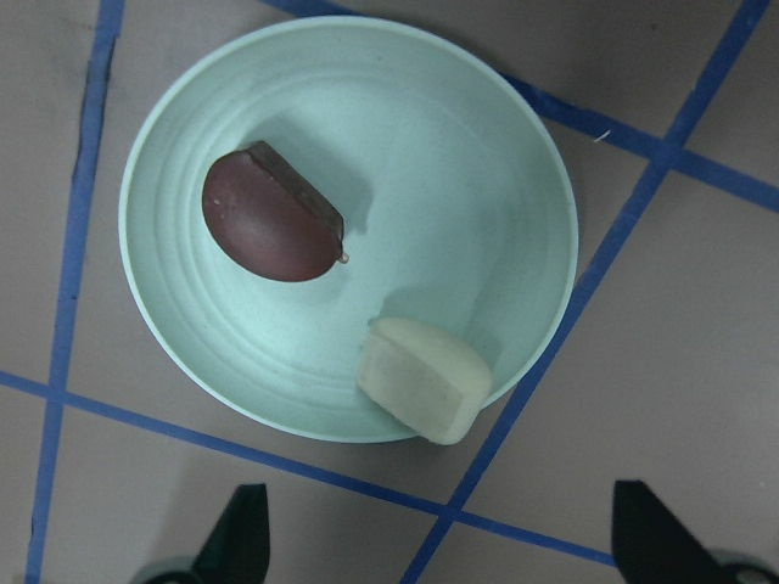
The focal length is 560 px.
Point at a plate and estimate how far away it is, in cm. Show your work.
Pixel: (442, 173)
Edges: (141, 313), (552, 142)
Apparent size = √((552 - 141)² + (313 - 142)²) = 445 px
Actual size ≈ 19.5 cm
Depth = focal length · actual size / apparent size = 560 · 19.5 / 445 = 24.5 cm
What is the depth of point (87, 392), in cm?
31.4
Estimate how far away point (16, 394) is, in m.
0.317
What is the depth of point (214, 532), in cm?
12.0
